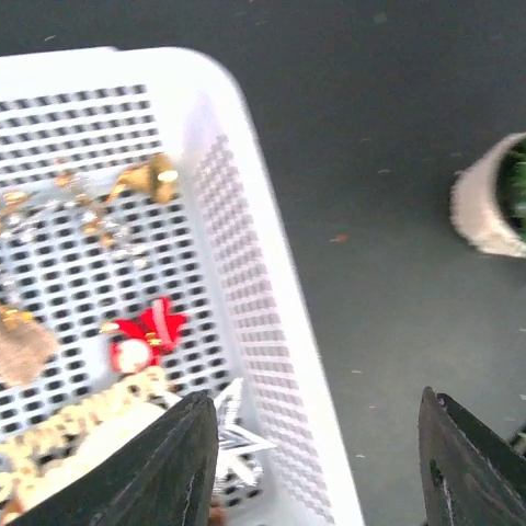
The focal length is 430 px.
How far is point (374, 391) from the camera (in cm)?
36.5
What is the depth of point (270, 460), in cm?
32.8
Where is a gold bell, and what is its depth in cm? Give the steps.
Location: (155, 178)
Edge pixels: (118, 178), (176, 178)
Apparent span = 176 - 118 = 58 px
True span ≈ 4.1 cm
Depth = focal length × true span / apparent span = 430 × 4.1 / 58 = 30.4 cm
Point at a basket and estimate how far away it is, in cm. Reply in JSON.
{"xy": [99, 110], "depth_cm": 26.0}
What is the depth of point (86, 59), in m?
0.232
